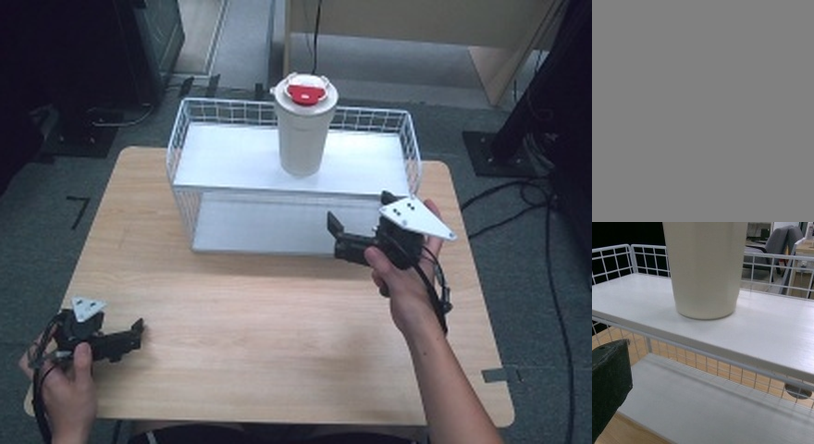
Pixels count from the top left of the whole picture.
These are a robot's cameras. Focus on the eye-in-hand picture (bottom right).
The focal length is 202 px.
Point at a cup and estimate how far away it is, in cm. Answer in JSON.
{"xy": [705, 269], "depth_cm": 19.1}
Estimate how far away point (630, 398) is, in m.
0.355
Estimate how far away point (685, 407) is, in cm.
33.5
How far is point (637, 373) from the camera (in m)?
0.411
